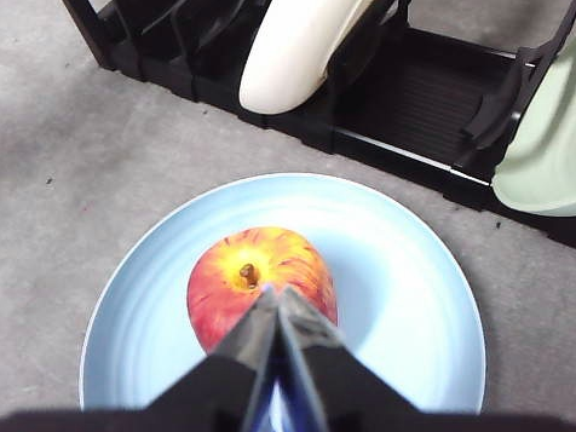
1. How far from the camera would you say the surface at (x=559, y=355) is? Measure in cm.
27.4
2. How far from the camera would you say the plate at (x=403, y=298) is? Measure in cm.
29.6
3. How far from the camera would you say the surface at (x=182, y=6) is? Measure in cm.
34.6
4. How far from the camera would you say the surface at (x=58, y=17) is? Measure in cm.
49.1
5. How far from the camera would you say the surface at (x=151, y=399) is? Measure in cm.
28.5
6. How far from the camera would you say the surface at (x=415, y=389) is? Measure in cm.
27.2
